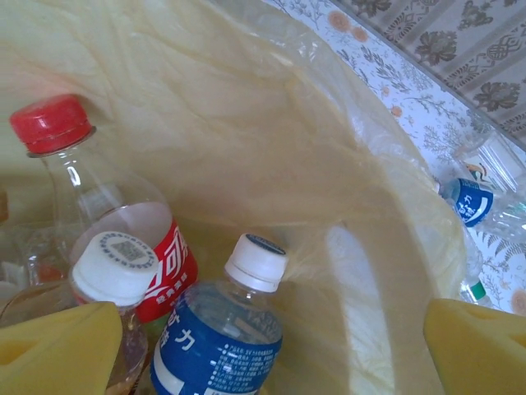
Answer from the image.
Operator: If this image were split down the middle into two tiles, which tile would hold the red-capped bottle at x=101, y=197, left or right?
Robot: left
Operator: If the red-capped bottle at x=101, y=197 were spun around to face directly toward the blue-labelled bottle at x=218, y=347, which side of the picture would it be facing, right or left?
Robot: right
